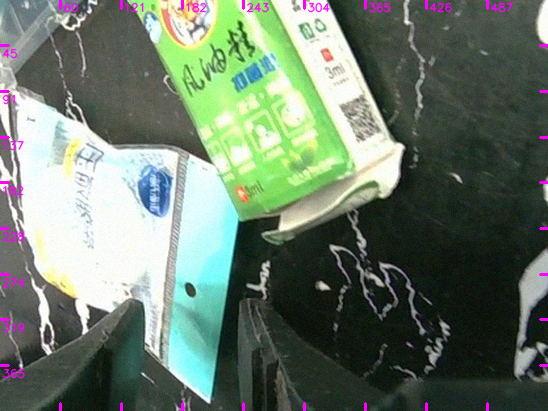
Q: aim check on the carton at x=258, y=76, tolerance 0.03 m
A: no
